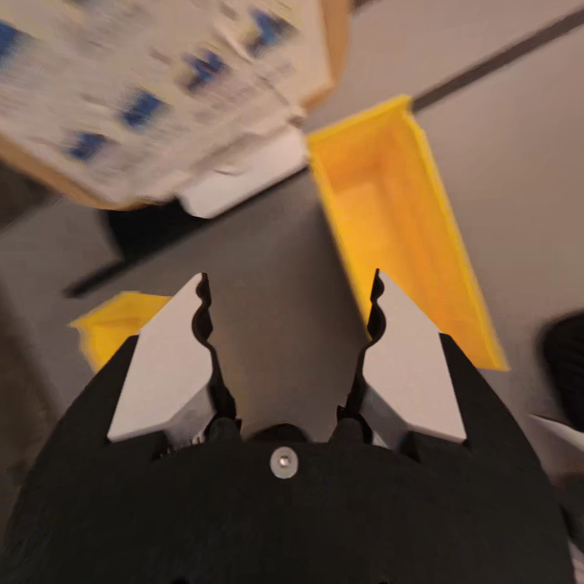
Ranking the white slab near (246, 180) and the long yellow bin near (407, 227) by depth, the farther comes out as the white slab.
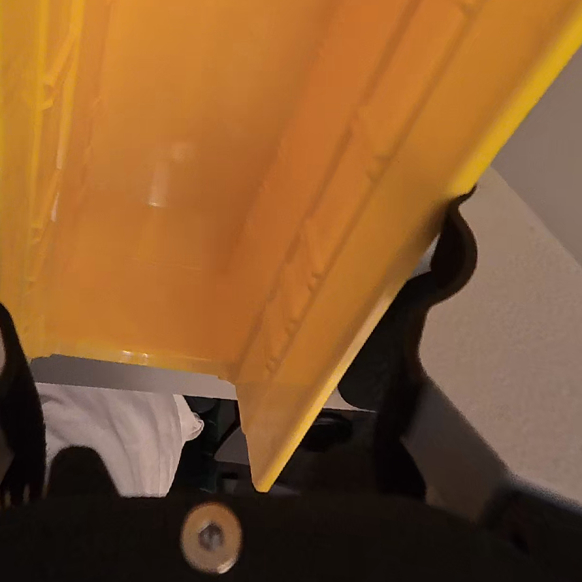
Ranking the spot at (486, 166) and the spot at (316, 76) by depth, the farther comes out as the spot at (316, 76).
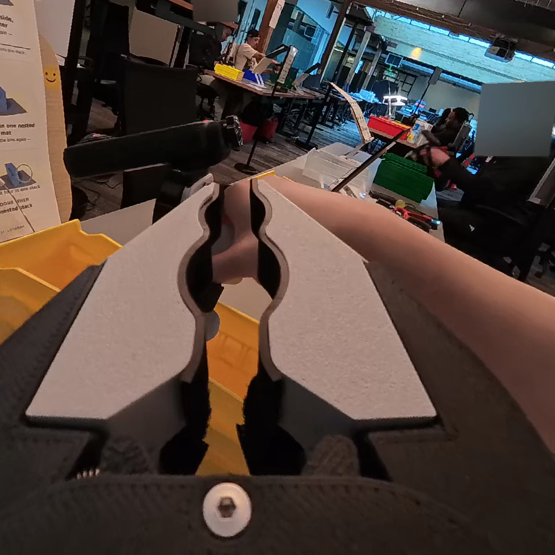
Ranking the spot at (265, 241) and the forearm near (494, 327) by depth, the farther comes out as the forearm near (494, 327).
